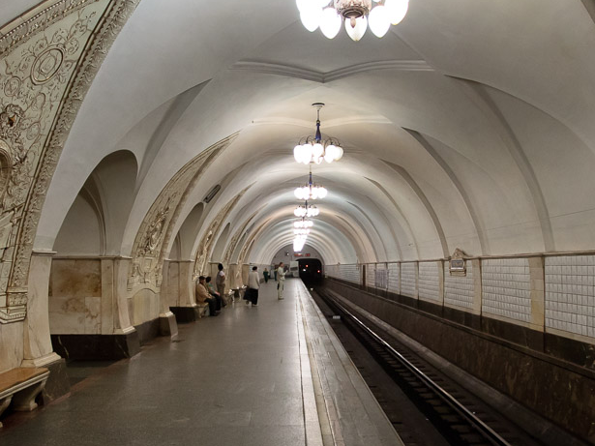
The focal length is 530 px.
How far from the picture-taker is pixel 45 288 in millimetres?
5931

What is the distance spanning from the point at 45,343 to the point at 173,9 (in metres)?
3.76

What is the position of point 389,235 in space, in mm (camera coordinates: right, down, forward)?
(3149, 481, 18121)

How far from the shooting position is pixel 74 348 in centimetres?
820

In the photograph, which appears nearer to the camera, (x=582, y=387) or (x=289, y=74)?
(x=582, y=387)

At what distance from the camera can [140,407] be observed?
5.47m

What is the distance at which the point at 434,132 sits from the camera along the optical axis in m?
8.33

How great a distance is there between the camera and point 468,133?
7.67m

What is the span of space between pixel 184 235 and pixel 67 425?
28.4 feet

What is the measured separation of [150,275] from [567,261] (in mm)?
7382

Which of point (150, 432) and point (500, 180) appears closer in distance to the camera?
point (150, 432)

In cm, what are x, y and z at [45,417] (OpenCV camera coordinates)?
(-251, 195, 516)

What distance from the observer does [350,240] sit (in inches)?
1076

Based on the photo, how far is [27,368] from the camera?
5344 mm

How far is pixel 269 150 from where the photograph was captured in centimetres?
1226

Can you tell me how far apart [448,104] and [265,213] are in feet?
59.2

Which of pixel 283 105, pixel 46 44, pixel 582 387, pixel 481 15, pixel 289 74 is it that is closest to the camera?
pixel 46 44

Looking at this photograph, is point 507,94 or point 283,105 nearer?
point 507,94

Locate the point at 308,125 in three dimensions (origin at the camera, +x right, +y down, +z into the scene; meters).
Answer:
(0.21, -1.87, 10.52)

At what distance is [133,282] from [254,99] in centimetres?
395

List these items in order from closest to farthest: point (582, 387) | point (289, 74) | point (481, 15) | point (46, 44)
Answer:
point (46, 44), point (481, 15), point (582, 387), point (289, 74)

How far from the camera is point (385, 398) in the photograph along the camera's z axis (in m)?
8.98

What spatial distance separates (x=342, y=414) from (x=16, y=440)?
10.6 ft
